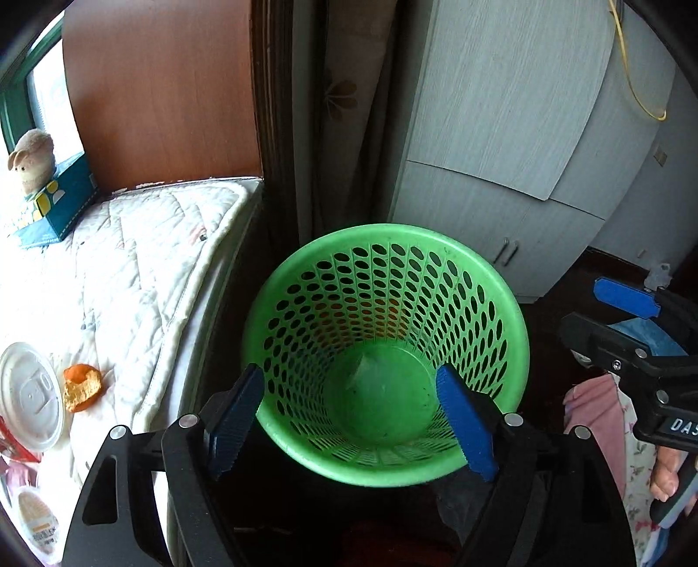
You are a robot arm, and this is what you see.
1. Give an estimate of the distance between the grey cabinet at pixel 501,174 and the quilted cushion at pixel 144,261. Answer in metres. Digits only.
0.623
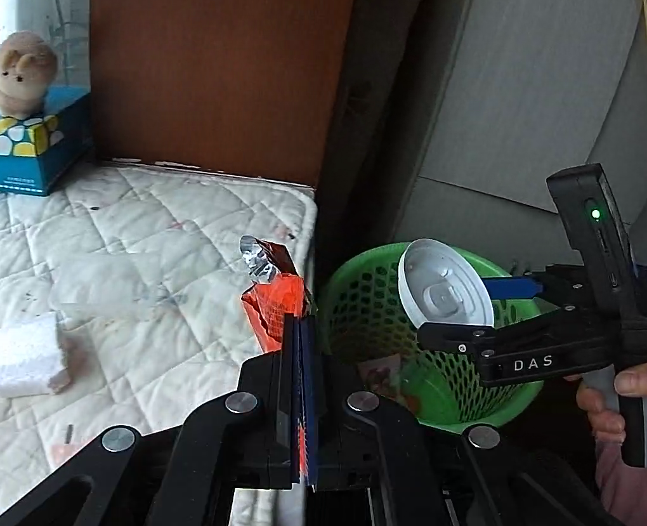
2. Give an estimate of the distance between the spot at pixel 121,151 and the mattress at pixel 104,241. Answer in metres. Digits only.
0.167
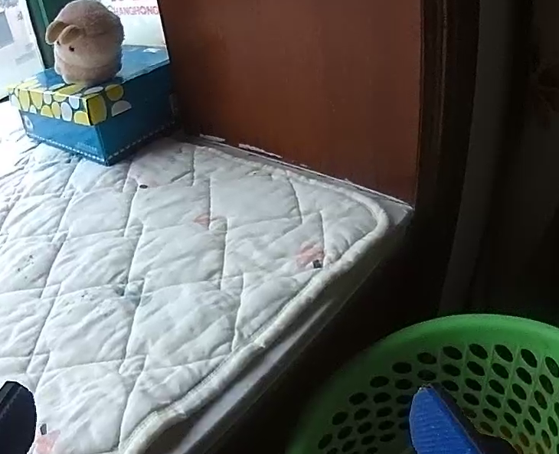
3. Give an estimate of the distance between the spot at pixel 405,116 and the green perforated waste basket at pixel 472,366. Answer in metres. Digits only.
0.218
